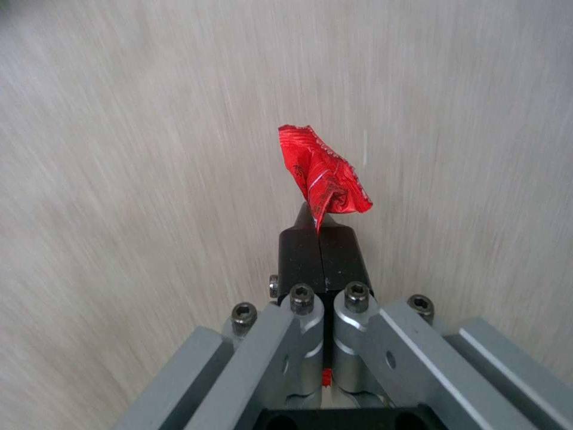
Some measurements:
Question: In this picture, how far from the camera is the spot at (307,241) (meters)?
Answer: 0.134 m.

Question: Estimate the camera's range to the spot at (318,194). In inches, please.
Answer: 5.6 in.

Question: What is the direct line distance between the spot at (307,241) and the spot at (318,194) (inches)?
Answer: 0.8 in.

